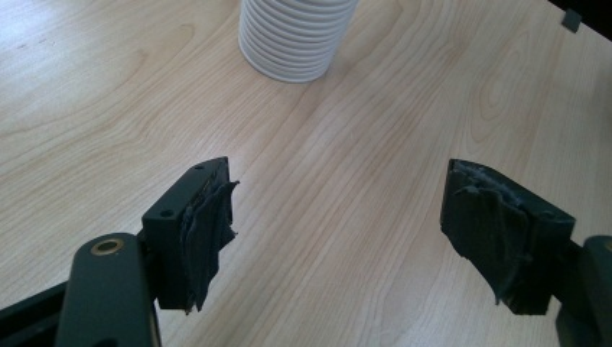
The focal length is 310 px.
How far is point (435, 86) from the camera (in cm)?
26.7
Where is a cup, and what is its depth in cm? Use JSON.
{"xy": [292, 32], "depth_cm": 19.2}
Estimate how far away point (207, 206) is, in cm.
8.3
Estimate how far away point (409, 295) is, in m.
0.178
